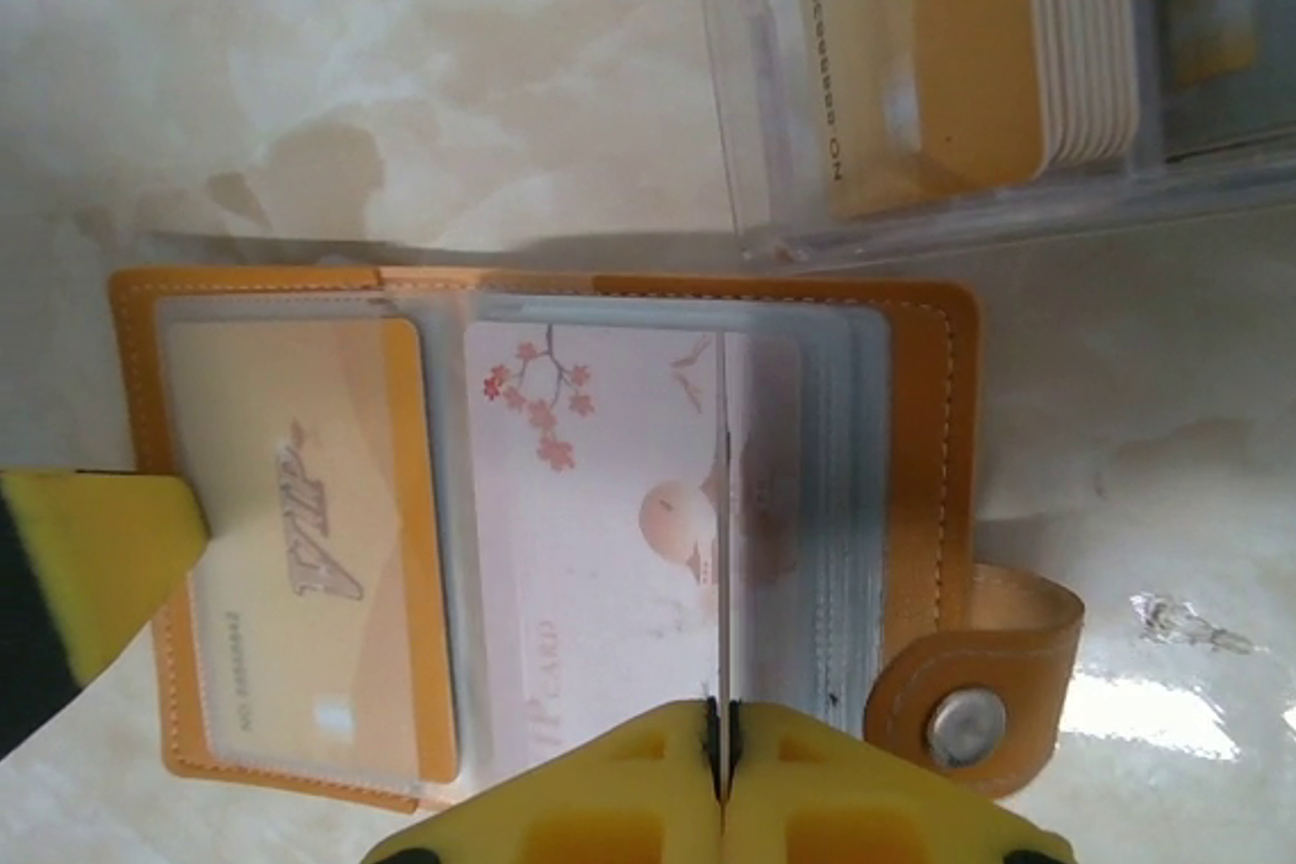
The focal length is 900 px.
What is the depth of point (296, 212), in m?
0.162
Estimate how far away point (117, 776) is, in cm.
21.2
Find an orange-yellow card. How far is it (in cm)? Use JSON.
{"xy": [298, 421], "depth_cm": 16.0}
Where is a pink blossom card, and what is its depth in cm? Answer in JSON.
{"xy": [601, 474], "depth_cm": 13.9}
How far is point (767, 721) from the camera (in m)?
0.084
